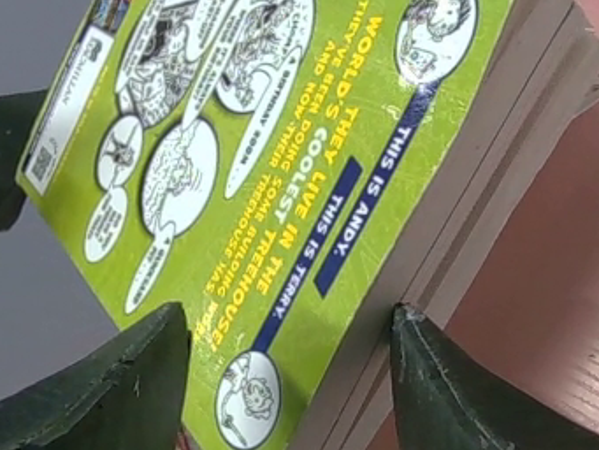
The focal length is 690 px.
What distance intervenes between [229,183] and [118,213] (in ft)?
0.174

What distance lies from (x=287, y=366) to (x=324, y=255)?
1.03 inches

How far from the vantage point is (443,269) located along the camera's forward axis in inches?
6.08

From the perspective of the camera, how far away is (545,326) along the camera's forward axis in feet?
0.565

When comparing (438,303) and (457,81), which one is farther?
(438,303)

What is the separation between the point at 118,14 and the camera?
250 mm

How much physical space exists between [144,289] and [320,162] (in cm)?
7.0

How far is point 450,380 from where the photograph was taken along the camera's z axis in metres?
0.098

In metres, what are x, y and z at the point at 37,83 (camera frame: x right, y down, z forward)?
(-0.241, -0.130, 0.639)

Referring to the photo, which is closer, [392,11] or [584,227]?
[392,11]

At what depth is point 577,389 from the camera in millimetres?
162

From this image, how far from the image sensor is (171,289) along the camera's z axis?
19.0 centimetres

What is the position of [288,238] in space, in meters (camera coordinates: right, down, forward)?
(-0.002, 0.003, 0.163)

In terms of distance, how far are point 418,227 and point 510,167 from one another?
28 millimetres

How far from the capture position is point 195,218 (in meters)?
0.190

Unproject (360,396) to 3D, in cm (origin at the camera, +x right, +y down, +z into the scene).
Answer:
(1.4, 3.9, 15.7)

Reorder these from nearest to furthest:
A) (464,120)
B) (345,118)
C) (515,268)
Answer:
(464,120) < (345,118) < (515,268)

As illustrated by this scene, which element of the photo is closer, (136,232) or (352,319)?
(352,319)

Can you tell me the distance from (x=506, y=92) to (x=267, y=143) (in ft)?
0.202

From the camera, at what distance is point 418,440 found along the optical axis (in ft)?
0.354

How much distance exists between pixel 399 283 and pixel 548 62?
0.057m

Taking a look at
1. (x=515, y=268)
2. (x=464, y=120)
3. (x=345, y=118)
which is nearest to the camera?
(x=464, y=120)

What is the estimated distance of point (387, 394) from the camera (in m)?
0.162
